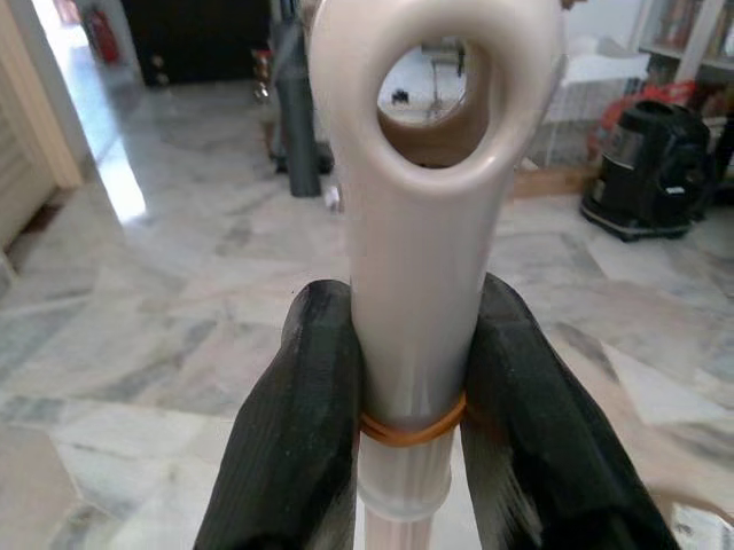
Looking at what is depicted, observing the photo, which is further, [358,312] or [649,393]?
[649,393]

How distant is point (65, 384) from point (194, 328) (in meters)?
0.308

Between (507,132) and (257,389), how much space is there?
61 millimetres

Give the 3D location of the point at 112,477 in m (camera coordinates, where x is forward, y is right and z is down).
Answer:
(0.904, -0.497, 0.393)

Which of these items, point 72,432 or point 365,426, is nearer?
point 365,426

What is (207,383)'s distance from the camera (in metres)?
1.085

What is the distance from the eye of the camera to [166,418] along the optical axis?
3.309 feet

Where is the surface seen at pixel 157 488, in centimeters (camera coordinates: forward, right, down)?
(88.6, -40.3, 40.8)

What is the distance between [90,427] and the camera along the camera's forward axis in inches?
39.08

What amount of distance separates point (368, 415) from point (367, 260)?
0.108ft

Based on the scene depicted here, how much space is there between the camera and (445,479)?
109mm

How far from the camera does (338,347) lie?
0.244 feet

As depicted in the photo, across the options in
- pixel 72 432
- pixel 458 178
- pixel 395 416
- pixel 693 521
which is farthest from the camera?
pixel 72 432

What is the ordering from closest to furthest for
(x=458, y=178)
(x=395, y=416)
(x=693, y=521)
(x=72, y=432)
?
1. (x=458, y=178)
2. (x=395, y=416)
3. (x=693, y=521)
4. (x=72, y=432)

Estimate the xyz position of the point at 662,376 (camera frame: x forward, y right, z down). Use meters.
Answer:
(1.083, 0.679, 0.238)

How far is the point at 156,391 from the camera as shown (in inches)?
42.04

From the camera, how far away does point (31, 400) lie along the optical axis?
105.1cm

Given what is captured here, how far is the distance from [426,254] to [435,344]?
0.055ft

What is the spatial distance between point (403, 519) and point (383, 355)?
52mm

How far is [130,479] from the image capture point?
901 millimetres

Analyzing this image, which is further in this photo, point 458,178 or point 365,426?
point 365,426

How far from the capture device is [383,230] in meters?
0.062
